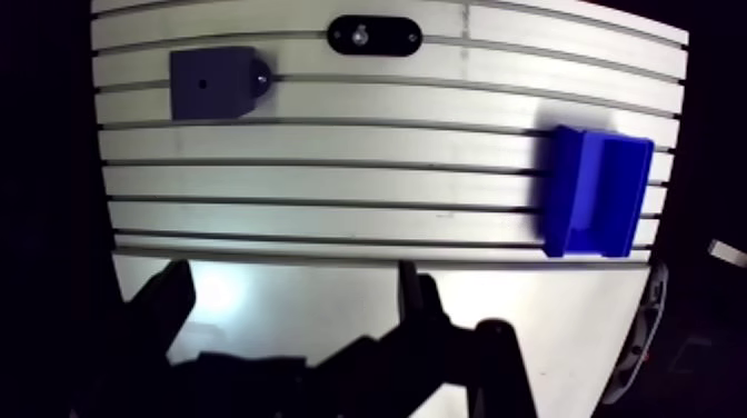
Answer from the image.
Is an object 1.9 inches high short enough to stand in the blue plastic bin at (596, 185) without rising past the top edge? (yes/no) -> Yes.
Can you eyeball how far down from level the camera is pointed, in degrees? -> 71 deg.
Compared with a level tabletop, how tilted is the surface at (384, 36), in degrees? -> 5 deg.
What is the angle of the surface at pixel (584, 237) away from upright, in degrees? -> 23 deg.
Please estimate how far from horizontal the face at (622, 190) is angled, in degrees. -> 79 deg.
